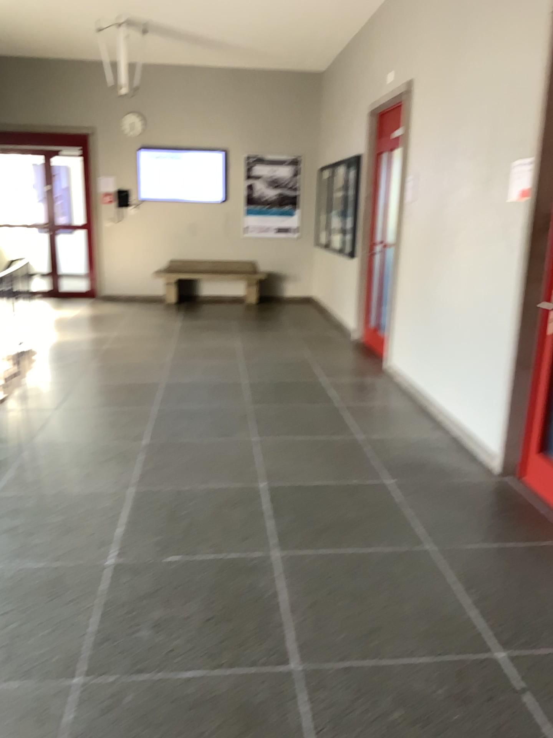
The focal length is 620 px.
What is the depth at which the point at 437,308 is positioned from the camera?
441 cm

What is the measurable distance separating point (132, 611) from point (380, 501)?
1396mm

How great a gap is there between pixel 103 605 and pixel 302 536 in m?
0.92

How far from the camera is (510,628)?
2227 mm

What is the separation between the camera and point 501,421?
3.42m

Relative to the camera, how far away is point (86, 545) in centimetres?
269

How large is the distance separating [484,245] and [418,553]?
1.91 metres

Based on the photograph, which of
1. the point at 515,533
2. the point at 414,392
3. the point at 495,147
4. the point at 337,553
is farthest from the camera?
the point at 414,392

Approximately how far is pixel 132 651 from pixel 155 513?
0.96 meters

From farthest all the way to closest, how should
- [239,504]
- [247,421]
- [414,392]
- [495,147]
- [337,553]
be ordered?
[414,392] → [247,421] → [495,147] → [239,504] → [337,553]

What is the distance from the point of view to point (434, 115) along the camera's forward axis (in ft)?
14.6

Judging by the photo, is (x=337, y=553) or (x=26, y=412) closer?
(x=337, y=553)

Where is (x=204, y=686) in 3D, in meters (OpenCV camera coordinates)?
(-0.23, 0.99, 1.91)

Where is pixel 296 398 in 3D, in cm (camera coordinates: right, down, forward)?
(15, 24, 486)

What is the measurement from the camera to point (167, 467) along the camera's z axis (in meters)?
3.53

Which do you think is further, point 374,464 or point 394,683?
point 374,464

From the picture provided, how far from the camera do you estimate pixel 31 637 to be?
83.5 inches

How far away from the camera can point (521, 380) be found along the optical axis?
3.18 meters

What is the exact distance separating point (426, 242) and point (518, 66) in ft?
5.01

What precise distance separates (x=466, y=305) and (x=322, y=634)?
242 centimetres

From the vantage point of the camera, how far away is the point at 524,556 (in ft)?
8.83

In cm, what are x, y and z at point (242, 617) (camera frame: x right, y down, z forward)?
(-13, 91, 225)
